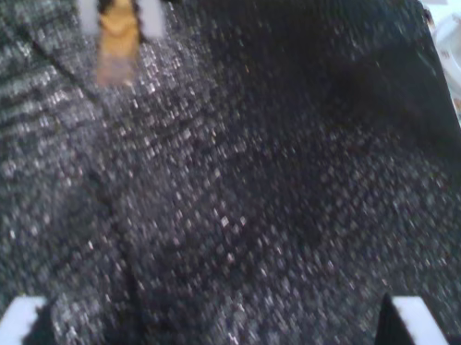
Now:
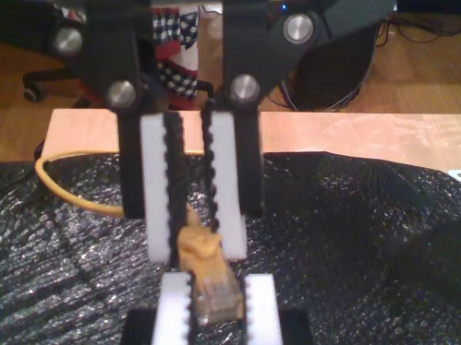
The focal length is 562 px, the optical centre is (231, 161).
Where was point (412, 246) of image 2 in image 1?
[359, 65]
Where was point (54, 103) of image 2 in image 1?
out of view
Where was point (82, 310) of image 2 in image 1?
out of view
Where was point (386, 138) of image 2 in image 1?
out of view
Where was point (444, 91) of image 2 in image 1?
out of view
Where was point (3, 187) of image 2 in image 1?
out of view
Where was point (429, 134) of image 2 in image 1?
out of view
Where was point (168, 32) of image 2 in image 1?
out of view
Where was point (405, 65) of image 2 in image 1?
out of view
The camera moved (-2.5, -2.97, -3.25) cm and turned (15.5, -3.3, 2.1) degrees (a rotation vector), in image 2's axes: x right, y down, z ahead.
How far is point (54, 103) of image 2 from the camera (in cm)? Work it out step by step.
In image 1: out of view, so can't triangulate
Estimated depth ≈ 193.1 cm
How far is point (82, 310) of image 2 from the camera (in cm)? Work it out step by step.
In image 1: out of view, so can't triangulate
Estimated depth ≈ 40.0 cm
